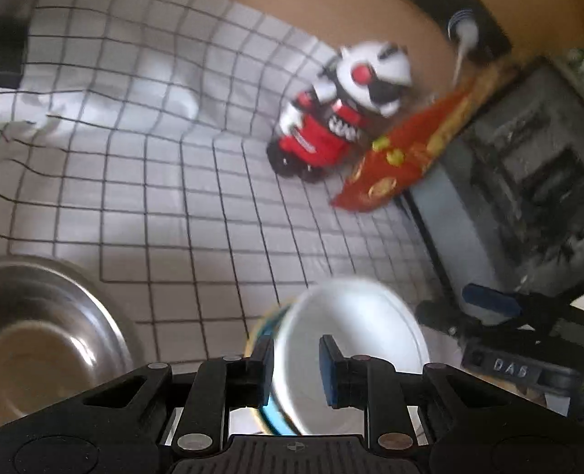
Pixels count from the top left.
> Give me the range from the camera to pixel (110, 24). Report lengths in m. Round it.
0.29 m.
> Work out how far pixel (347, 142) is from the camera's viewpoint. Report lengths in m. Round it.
0.43 m.
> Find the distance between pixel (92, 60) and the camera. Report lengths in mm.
308 mm.
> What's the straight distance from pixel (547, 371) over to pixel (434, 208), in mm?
486 mm.
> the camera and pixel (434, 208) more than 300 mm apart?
Yes.
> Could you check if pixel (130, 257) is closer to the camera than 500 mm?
Yes.
